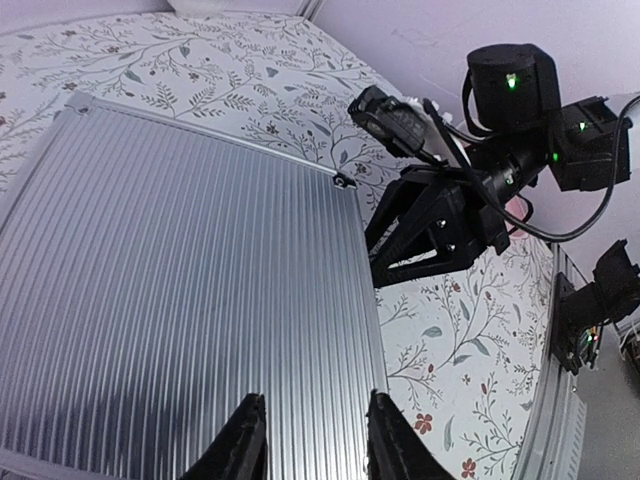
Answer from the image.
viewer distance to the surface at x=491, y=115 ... 22.8 centimetres
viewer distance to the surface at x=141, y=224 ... 15.1 centimetres
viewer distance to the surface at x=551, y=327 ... 38.7 centimetres
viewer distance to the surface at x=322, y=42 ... 57.9 centimetres
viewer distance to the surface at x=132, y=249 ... 14.2 centimetres
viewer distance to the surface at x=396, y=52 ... 62.1 centimetres
